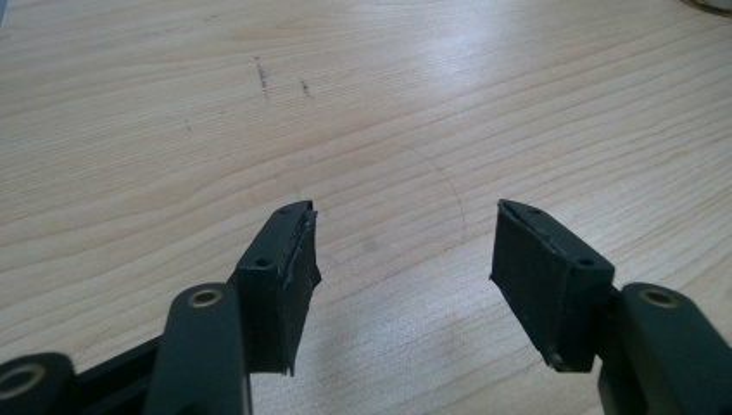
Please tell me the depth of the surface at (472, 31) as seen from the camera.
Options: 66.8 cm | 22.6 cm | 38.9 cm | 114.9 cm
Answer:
22.6 cm
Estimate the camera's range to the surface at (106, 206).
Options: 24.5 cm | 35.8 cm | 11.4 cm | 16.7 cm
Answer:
16.7 cm
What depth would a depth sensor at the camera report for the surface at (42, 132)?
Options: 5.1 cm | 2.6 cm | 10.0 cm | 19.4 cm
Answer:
19.4 cm
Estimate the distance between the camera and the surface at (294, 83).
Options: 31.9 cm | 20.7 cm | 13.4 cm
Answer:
20.7 cm
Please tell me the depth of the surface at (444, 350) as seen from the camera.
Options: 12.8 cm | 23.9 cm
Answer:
12.8 cm
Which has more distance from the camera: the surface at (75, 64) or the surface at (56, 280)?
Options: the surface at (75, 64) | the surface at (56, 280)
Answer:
the surface at (75, 64)
